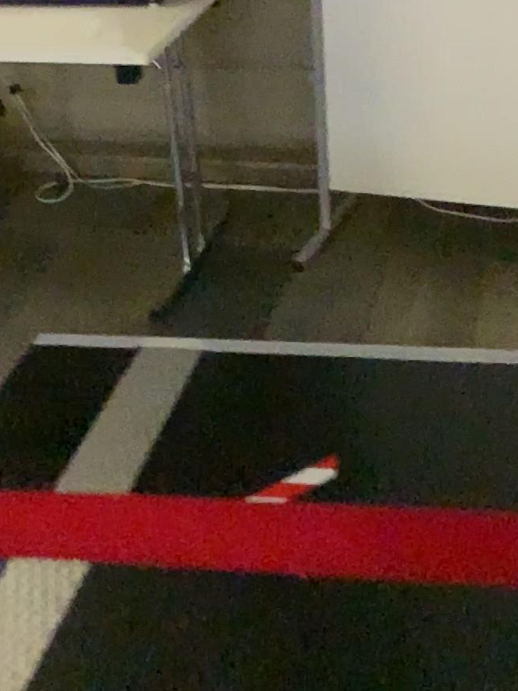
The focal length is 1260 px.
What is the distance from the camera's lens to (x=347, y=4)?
3049 mm

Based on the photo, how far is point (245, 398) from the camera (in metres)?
2.62

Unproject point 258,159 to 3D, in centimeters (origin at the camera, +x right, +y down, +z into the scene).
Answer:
(0, -55, 377)

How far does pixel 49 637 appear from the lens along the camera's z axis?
208 cm

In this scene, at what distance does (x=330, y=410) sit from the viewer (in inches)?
100

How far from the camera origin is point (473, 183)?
3.17m

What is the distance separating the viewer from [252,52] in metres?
3.84

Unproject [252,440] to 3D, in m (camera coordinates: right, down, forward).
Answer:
(-0.01, 0.18, 2.47)

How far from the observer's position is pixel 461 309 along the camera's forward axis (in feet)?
9.79

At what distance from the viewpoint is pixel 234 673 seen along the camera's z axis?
6.53 feet

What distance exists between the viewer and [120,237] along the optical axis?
3.46m
